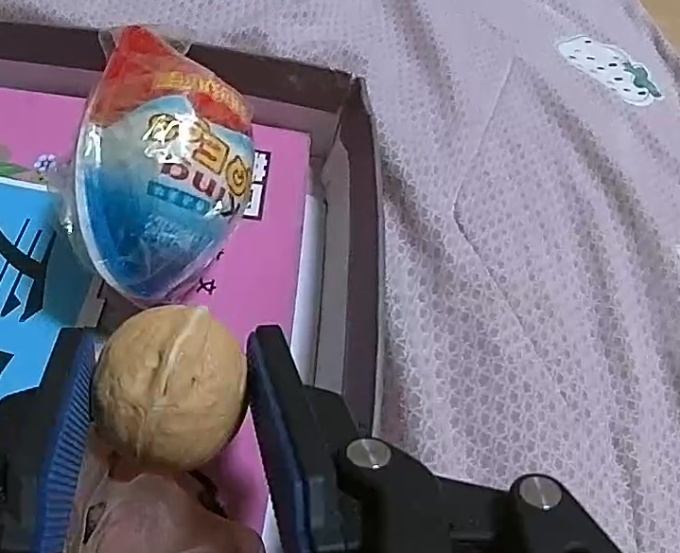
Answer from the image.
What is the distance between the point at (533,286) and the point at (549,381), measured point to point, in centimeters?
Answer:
3.6
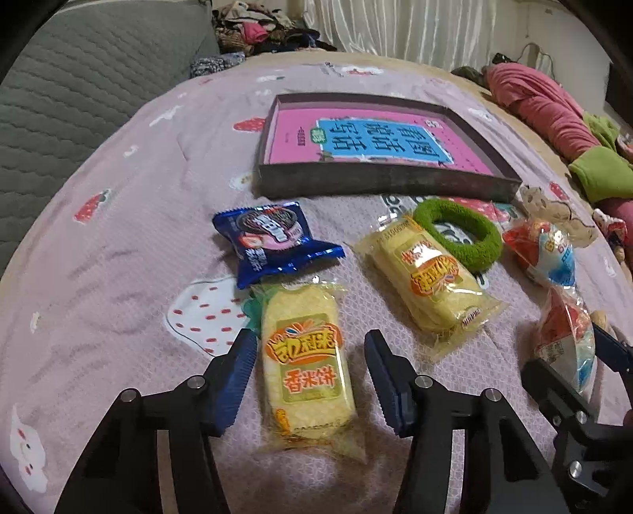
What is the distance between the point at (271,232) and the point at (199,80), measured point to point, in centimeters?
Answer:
79.0
